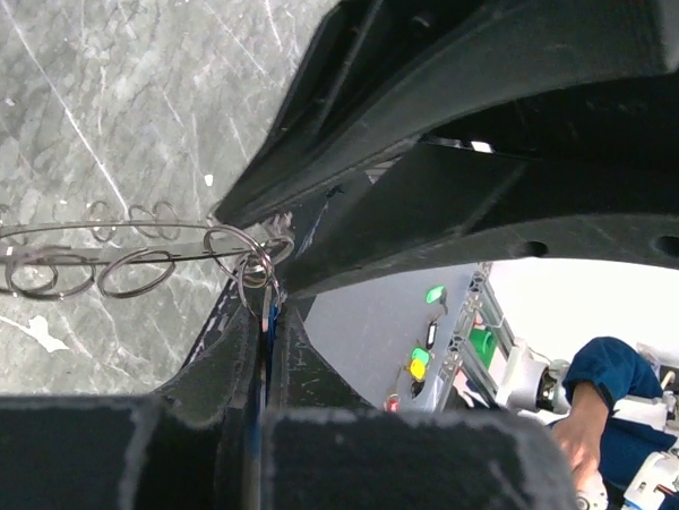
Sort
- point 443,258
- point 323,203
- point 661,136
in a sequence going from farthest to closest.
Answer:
point 323,203 → point 443,258 → point 661,136

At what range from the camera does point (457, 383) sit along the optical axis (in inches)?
36.81

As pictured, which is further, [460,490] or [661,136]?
[661,136]

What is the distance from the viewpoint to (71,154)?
0.315 meters

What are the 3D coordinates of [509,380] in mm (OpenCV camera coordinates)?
(358, 266, 1072)

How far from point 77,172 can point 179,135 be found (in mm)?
90

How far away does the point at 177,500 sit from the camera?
42 millimetres

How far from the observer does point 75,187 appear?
320mm

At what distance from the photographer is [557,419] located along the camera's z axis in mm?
1056

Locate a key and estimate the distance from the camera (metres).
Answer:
[266, 317], 0.125 metres

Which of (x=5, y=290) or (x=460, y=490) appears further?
(x=5, y=290)

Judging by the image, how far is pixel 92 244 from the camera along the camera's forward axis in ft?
1.099

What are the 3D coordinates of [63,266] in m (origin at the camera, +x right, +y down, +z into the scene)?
(-0.190, 0.008, 0.320)

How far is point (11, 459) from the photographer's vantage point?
3.0 centimetres

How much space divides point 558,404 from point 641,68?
1098mm

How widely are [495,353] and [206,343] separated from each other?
2.470 feet

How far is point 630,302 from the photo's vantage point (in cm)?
182.7

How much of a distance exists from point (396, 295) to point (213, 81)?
0.401 meters

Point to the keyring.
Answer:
(32, 238)
